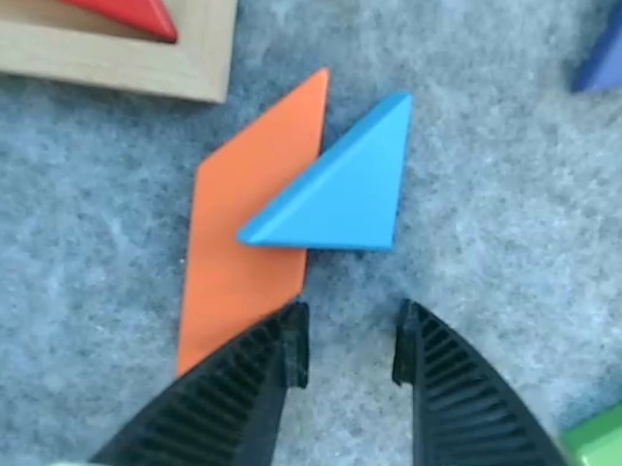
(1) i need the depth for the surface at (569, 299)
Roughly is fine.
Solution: about 12 cm
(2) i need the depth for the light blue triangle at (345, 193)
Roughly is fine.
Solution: about 10 cm
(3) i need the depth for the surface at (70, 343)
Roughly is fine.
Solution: about 12 cm
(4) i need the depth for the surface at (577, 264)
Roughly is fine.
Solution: about 12 cm
